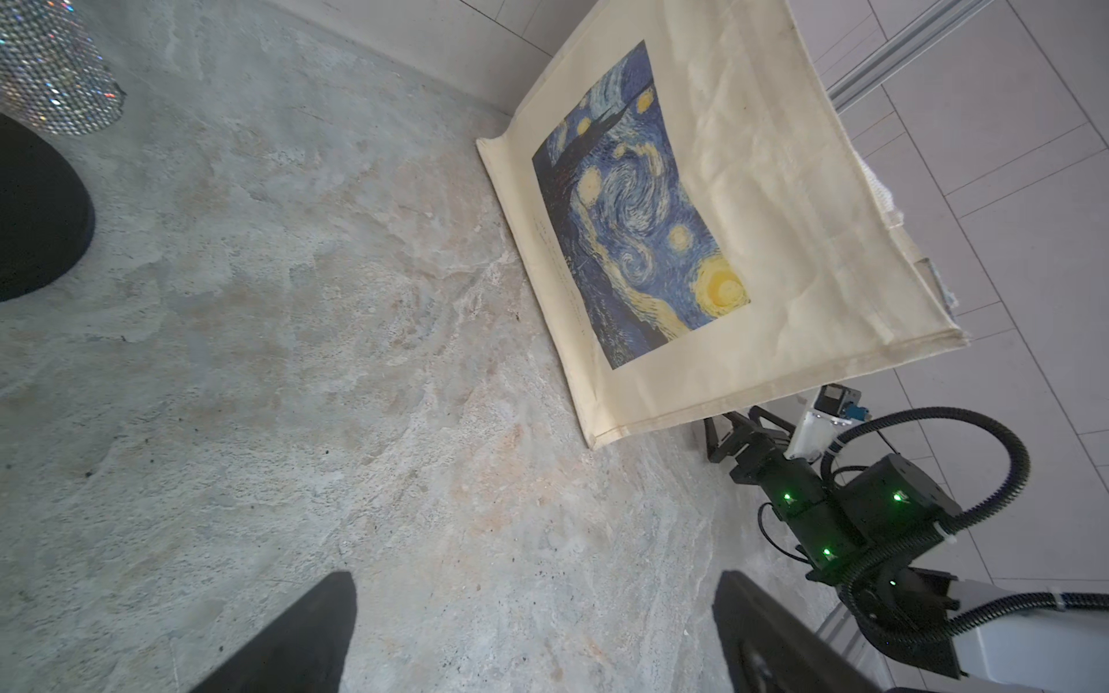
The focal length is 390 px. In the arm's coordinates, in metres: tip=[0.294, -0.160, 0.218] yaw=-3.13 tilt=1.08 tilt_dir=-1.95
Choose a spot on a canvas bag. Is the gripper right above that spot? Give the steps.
Canvas bag: at (729, 278)
Spot straight below the gripper: (349, 583)
Error right in the picture ≈ 0.167 m
Error up in the picture ≈ 0.173 m
Picture right, in the arm's axes = (cos(yaw), sin(yaw)) = (cos(-3.13), sin(-3.13)) = (-1.000, -0.012)
Picture up, in the arm's axes = (-sin(yaw), cos(yaw)) = (0.012, -1.000)
Move = error right × picture right + error up × picture up = 0.167 × (-1.000, -0.012) + 0.173 × (0.012, -1.000) = (-0.165, -0.175) m
New position = tip + move = (0.294, -0.160) + (-0.165, -0.175) = (0.129, -0.335) m
Distance to move = √((-0.165)² + (-0.175)²) = 0.241 m
Lined up (within 0.02 m)? 0.241 ≥ 0.02, so no
